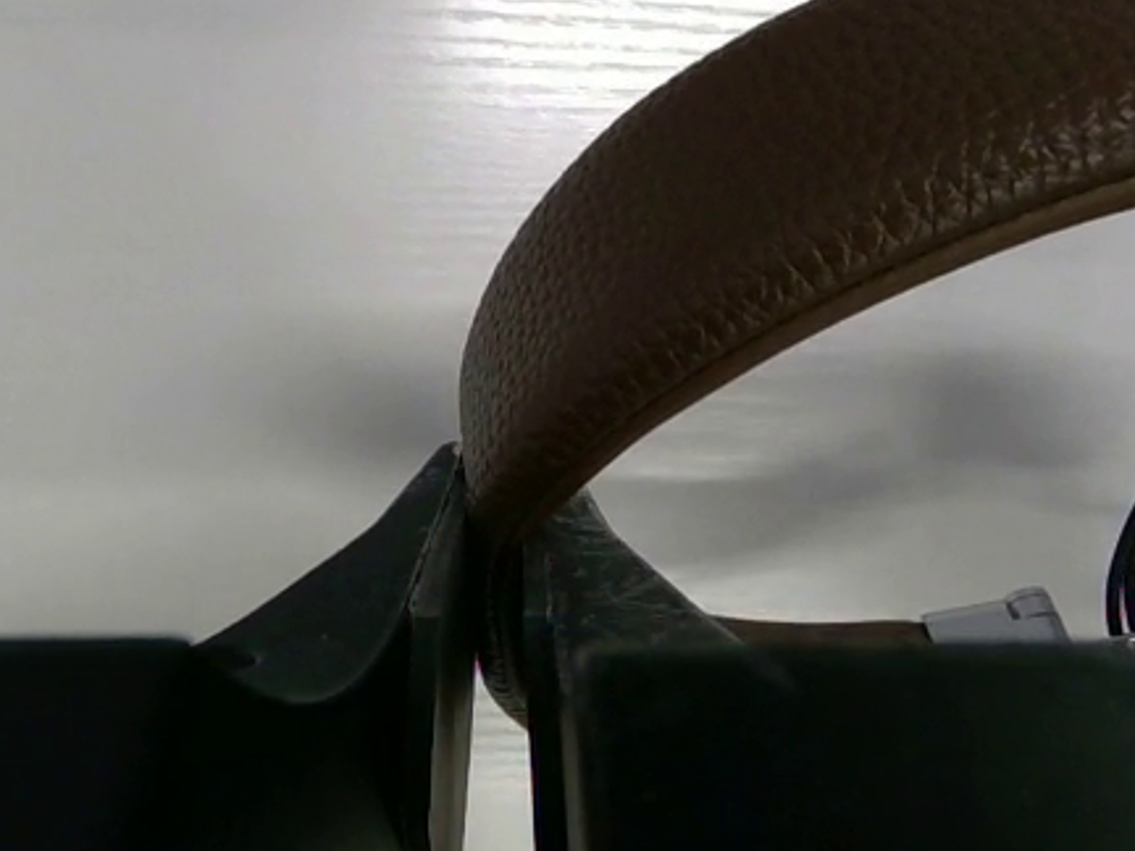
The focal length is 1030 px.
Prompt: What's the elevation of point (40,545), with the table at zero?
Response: 0.0 centimeters

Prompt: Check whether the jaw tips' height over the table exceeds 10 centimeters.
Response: nope

